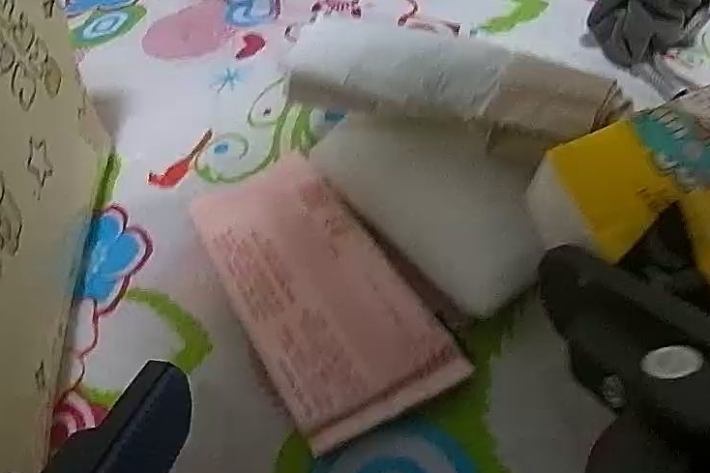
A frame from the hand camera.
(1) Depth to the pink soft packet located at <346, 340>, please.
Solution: approx. 13.1 cm
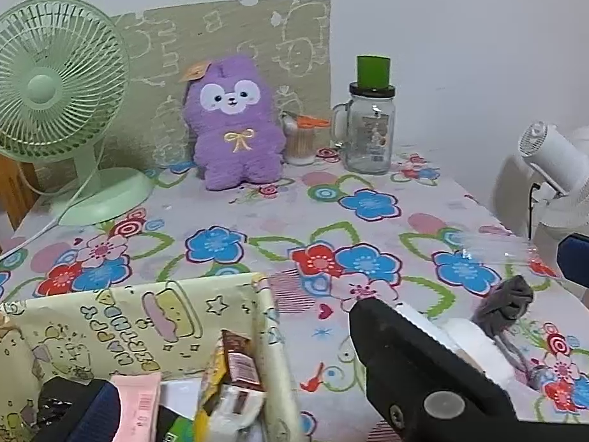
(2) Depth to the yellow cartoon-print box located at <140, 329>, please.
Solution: approx. 25.2 cm
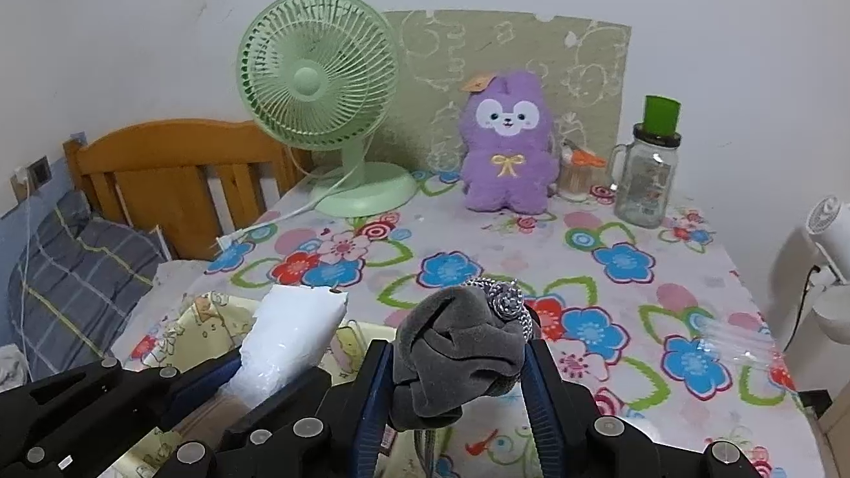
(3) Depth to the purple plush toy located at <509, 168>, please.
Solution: approx. 54.0 cm
